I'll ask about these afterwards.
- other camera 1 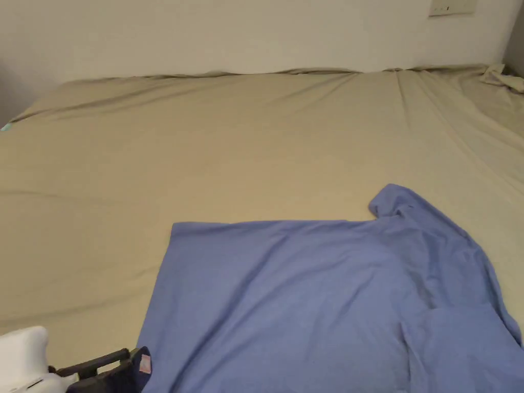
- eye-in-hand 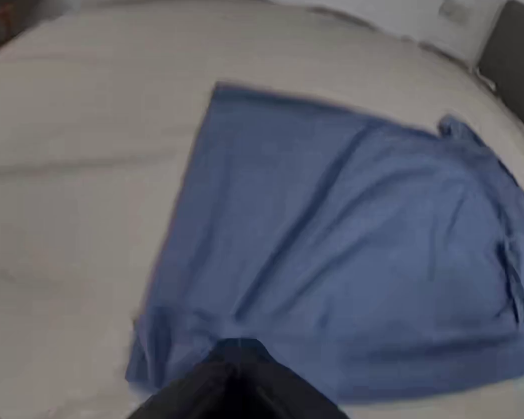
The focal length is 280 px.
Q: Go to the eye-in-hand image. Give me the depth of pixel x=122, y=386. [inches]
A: 6.5 inches
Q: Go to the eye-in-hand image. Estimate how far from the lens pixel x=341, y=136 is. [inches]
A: 15.8 inches
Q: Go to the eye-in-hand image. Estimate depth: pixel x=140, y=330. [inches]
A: 7.7 inches
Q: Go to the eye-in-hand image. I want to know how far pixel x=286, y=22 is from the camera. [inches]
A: 30.2 inches
